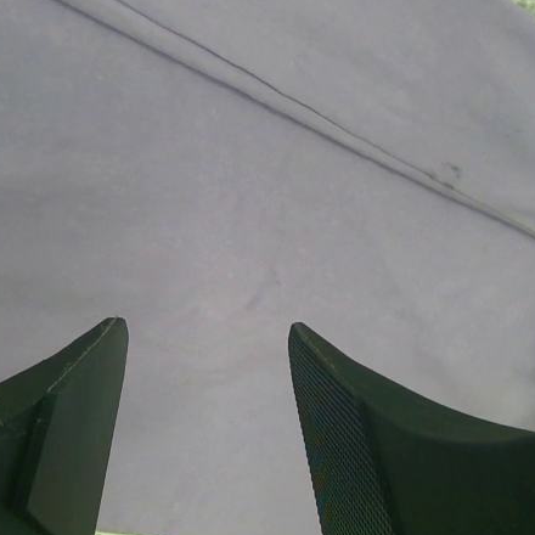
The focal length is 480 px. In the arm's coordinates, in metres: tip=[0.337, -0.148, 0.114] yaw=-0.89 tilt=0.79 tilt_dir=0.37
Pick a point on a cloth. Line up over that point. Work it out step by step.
Cloth: at (43, 178)
Where the gripper would land: (149, 283)
Error right in the image ≈ -0.050 m
Error up in the image ≈ 0.052 m
Image right, in the arm's axes = (cos(yaw), sin(yaw)) = (cos(-0.89), sin(-0.89)) = (0.629, -0.777)
Image up, in the arm's axes = (-sin(yaw), cos(yaw)) = (0.777, 0.629)
Move = error right × image right + error up × image up = -0.050 × (0.629, -0.777) + 0.052 × (0.777, 0.629) = (0.009, 0.072) m
Target = tip + move = (0.337, -0.148) + (0.009, 0.072) = (0.346, -0.076) m
Length of the move = √(0.009² + 0.072²) = 0.073 m
Lined up before the move (within 0.02 m)? 0.073 ≥ 0.02, so no
